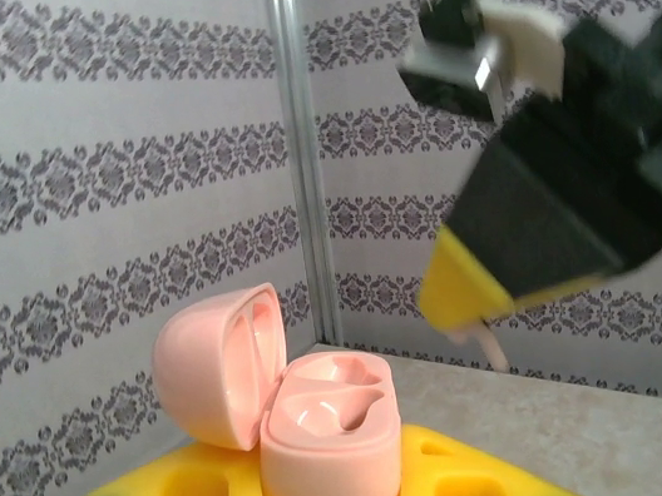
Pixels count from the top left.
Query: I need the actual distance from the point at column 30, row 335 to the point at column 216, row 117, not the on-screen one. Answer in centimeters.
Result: 36.0
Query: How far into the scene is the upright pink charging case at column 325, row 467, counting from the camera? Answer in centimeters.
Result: 6.0
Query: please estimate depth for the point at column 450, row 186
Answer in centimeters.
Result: 71.7
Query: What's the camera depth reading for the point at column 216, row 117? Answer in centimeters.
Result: 67.9
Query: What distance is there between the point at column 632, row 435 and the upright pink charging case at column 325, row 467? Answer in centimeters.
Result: 59.1
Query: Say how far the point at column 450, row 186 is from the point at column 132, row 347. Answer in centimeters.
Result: 47.8
